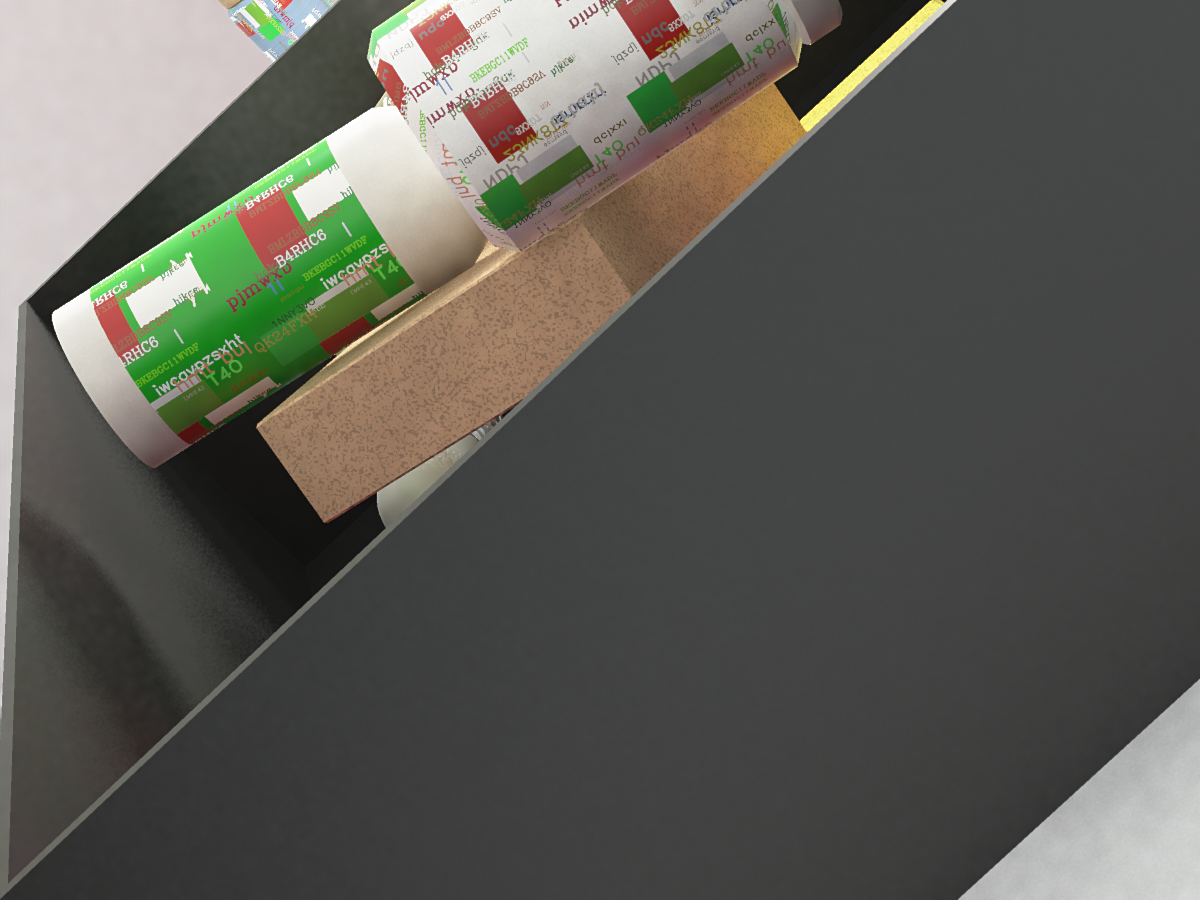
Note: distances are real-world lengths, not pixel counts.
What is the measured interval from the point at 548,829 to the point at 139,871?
0.097 m

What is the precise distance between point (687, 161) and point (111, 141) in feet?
11.559

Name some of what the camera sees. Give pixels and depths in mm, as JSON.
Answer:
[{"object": "bottle", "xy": [267, 286], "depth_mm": 1007}]

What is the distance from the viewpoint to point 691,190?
101.8 cm

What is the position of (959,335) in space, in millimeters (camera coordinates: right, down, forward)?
(84, -27, 721)

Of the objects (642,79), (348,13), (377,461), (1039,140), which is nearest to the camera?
(1039,140)

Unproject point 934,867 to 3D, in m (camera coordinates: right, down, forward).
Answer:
(0.083, 0.103, 0.759)

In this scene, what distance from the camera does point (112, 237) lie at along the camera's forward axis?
1.281 m

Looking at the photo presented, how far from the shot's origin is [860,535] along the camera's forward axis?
731 mm

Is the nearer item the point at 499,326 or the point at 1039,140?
the point at 1039,140

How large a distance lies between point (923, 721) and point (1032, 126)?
14.7 centimetres

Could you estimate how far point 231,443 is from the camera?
1.314 meters

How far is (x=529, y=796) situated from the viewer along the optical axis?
0.735 m

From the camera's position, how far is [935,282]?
716 mm

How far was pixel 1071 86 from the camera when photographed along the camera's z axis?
2.325 feet

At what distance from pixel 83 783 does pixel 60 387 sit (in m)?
0.396

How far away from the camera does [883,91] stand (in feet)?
2.301
